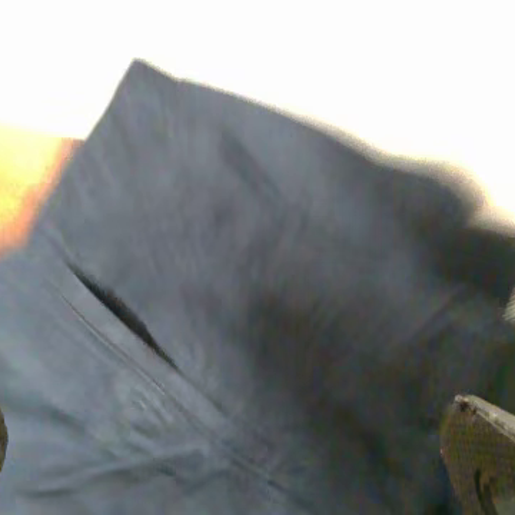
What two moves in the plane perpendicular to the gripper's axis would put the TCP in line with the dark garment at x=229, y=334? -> right by 0.003 m, down by 0.060 m
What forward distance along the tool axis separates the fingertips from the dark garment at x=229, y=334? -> approximately 0.116 m
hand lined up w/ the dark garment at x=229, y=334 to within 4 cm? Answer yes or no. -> no
